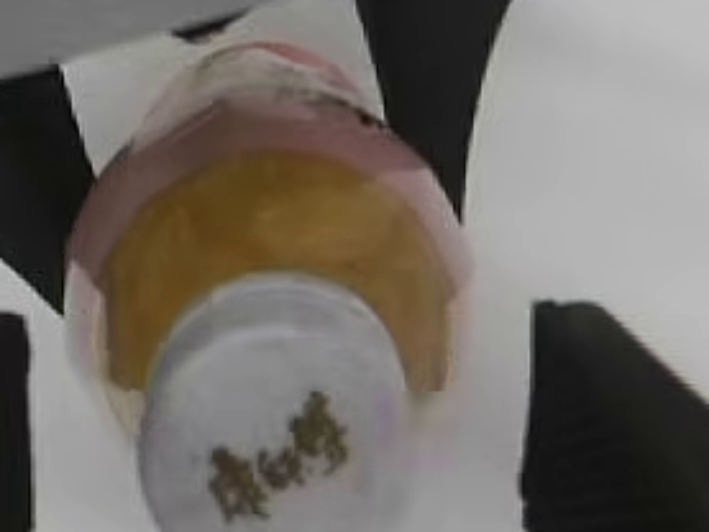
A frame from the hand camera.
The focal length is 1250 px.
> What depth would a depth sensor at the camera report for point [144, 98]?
0.348 m
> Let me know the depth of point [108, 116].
0.345 m
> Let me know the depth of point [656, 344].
0.392 m
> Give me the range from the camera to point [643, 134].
0.391 m
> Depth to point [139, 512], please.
0.345 m
